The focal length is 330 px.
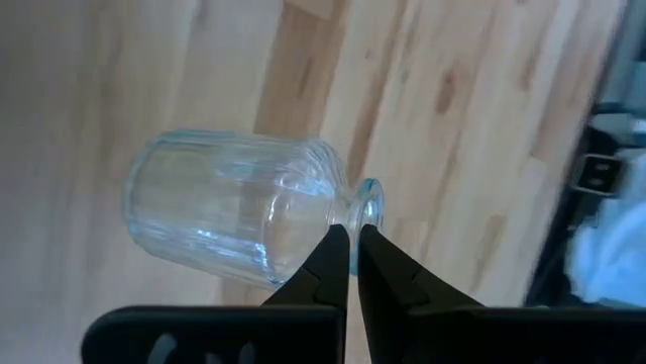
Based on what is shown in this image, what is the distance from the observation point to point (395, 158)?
25.1 centimetres

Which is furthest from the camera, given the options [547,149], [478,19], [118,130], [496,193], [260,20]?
[547,149]

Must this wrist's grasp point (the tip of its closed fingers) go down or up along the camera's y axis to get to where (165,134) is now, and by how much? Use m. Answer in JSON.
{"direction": "up", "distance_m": 0.045}

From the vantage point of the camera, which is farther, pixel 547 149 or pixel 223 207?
pixel 547 149

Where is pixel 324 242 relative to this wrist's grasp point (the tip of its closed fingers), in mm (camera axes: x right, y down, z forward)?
(-10, -4, -20)

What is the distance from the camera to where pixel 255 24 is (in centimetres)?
17.6

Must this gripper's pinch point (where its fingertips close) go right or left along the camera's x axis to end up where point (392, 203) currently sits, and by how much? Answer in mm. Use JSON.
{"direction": "right", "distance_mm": 43}

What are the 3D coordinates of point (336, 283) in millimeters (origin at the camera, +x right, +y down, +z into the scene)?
(2, 20, 66)

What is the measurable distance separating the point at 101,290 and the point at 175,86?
112 millimetres

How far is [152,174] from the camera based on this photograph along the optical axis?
165mm

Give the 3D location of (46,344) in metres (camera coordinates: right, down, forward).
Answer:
(-0.138, 0.079, 0.160)

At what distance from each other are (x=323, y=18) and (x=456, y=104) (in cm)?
13.9

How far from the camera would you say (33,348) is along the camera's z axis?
158 mm

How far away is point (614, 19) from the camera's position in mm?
374

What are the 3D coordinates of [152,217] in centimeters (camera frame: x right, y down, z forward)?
(-8.9, 1.7, 16.8)

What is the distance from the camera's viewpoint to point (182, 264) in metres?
0.183

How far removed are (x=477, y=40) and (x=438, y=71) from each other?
5.1cm

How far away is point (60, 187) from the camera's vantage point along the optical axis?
0.488ft

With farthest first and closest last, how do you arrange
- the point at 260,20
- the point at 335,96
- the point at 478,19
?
the point at 478,19, the point at 335,96, the point at 260,20

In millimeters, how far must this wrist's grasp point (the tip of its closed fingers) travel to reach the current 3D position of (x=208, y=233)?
95

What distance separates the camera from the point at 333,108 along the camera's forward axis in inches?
8.40

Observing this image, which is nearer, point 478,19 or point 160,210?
point 160,210

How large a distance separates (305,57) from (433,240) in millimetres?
197

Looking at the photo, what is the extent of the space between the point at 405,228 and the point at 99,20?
9.41 inches

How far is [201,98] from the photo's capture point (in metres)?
0.171

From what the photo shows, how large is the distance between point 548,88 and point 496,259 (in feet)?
0.623

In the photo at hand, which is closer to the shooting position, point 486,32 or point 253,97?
point 253,97
